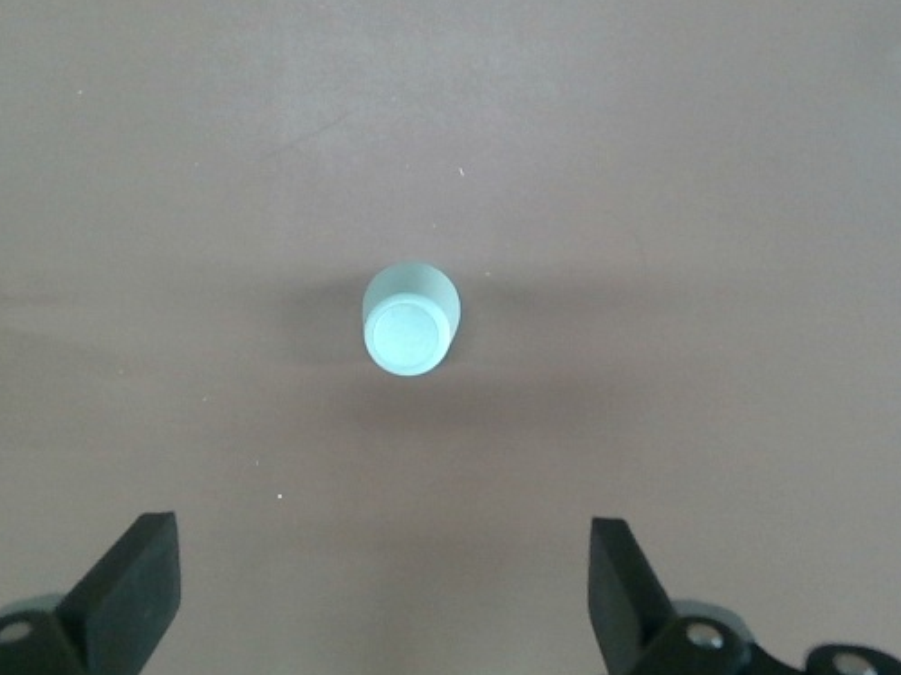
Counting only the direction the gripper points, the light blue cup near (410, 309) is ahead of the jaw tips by 0.29 metres.
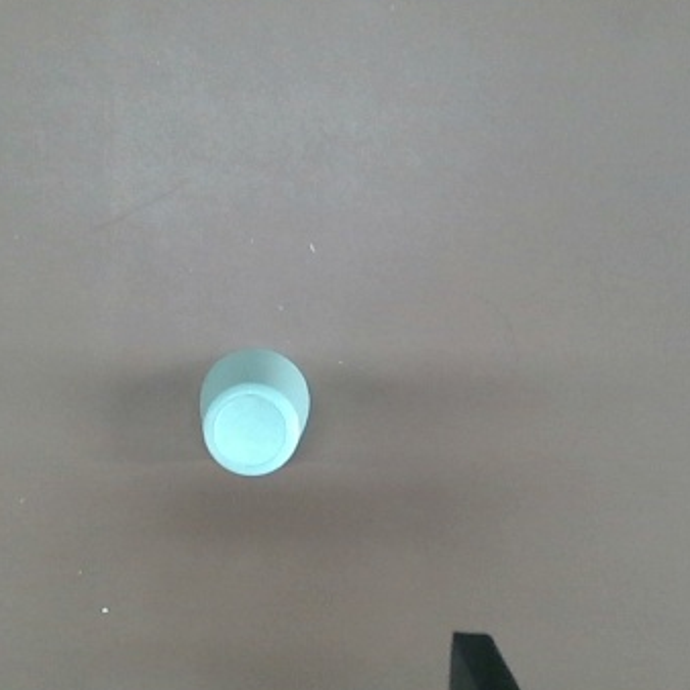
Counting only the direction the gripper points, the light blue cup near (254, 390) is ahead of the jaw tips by 0.30 metres.
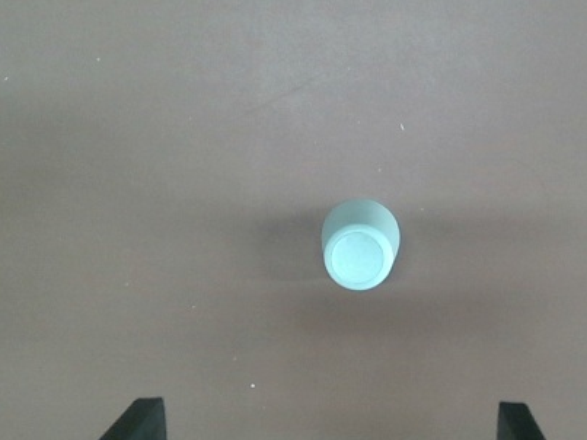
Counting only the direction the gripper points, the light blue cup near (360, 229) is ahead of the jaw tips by 0.30 metres.
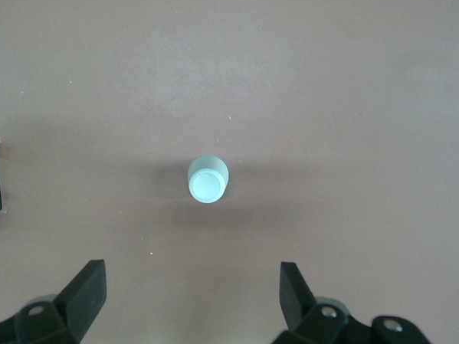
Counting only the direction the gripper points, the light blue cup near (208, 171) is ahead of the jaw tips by 0.30 metres.
